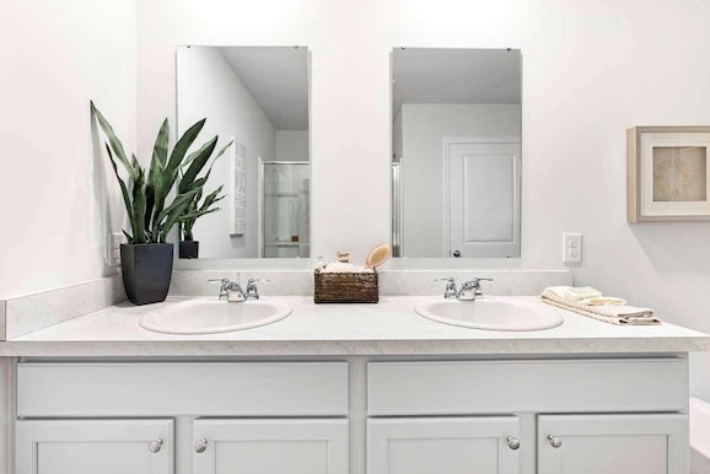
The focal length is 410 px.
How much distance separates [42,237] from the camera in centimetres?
116

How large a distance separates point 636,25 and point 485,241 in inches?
42.9

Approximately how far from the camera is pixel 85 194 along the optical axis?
1353 mm

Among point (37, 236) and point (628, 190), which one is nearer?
point (37, 236)

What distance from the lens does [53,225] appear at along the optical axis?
1.21 metres

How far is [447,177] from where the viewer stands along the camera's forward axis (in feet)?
5.61

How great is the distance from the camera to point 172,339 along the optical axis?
1.05 m

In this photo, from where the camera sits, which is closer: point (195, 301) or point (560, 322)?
point (560, 322)

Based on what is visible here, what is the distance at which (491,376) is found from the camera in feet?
3.53

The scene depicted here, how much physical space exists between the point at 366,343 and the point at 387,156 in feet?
2.92

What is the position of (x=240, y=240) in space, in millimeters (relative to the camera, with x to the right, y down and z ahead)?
(-478, 14, 1706)

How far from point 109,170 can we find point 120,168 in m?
0.08

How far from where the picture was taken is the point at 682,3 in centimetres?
173

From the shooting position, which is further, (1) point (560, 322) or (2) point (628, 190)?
(2) point (628, 190)

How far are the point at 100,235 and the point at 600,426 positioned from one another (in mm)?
1666

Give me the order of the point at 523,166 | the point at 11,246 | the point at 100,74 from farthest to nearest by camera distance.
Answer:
the point at 523,166
the point at 100,74
the point at 11,246

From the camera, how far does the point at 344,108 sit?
1699 mm

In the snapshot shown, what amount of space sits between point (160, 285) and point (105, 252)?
0.75ft

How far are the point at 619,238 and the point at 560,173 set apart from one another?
366 millimetres

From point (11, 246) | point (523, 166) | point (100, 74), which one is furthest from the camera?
point (523, 166)

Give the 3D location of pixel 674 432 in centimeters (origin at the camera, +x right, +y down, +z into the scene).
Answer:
(84, 52, 107)

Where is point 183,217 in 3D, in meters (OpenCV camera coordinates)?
(-0.62, -0.07, 1.47)

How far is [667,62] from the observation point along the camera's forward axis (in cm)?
172
